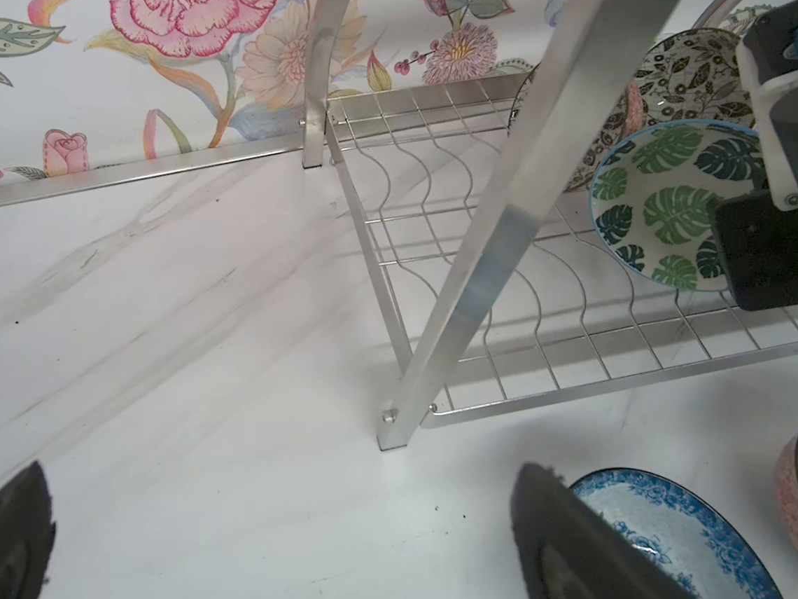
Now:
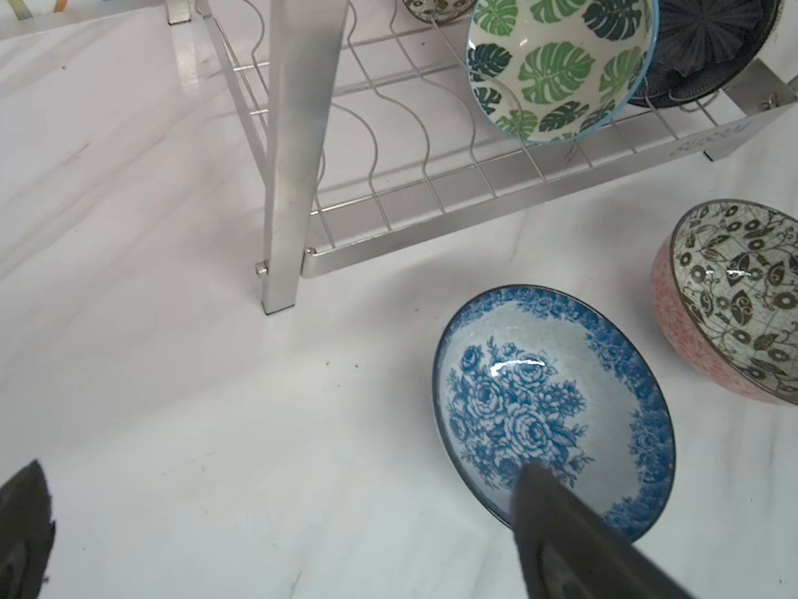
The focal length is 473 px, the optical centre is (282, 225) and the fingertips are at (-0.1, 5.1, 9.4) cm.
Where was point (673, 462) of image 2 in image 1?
out of view
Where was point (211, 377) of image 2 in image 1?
[330, 503]
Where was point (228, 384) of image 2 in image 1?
[344, 512]
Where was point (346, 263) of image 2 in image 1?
[462, 420]
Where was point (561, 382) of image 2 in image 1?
[675, 574]
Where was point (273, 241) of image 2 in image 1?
[407, 396]
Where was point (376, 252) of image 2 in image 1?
[491, 413]
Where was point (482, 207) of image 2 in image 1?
[596, 385]
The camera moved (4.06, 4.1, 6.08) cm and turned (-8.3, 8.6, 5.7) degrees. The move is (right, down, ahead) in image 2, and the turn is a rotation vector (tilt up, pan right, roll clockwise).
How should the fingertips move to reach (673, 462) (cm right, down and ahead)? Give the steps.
In image 1: out of view, so can't triangulate
Depth ≈ 22.4 cm
Right of the camera ≈ 18.6 cm
Down from the camera ≈ 10.5 cm
Offset = (right, down, depth) − fingertips = (18.6, 10.5, 22.4) − (-0.1, 5.1, 9.4) = (18.7, 5.4, 13.0) cm
Would closing now pinch that exact spot? no
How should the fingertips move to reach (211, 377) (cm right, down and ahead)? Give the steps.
In image 1: (330, 503)
Lens distortion: small
With the camera's turn undone = (330, 503) rotated by (8.3, -8.6, -5.7) degrees = (280, 414)
Parallax in x = 280 − 211 = 69 px
Pixels from centre = 280 − 282 = -2 px
Depth = (focal length × move right − pixels from centre × move ahead) ÷ parallax = (473 × 4.06 − (-2) × 6.08) ÷ 69 = (1920.38 − (-12.16)) ÷ 69 = 1932.54 ÷ 69 = 28.0 cm
Right of the camera ≈ -4.2 cm
Down from the camera ≈ 8.4 cm
Offset = (right, down, depth) − fingertips = (-4.2, 8.4, 28.0) − (-0.1, 5.1, 9.4) = (-4.1, 3.3, 18.6) cm
Would closing now pinch that exact spot? no
